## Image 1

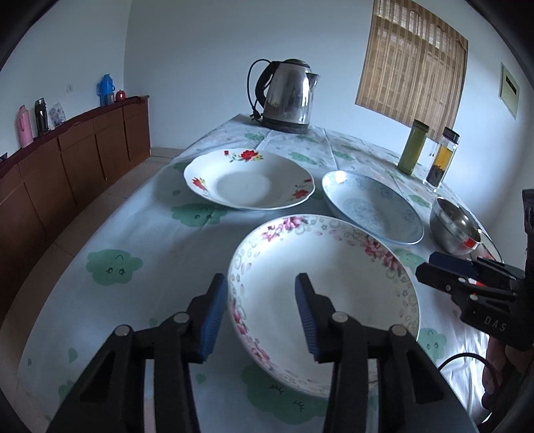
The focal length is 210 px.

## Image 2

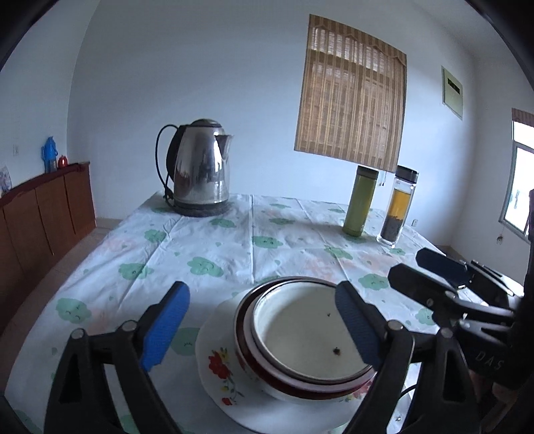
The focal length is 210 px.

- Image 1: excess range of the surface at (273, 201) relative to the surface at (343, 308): 104 mm
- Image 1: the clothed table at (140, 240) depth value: 189 mm
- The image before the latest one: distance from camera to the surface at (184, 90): 1625 mm
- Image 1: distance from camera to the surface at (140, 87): 1609 mm
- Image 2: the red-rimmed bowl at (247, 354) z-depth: 110 mm
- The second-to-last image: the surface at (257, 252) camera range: 180 mm
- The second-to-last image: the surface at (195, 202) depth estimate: 250 mm
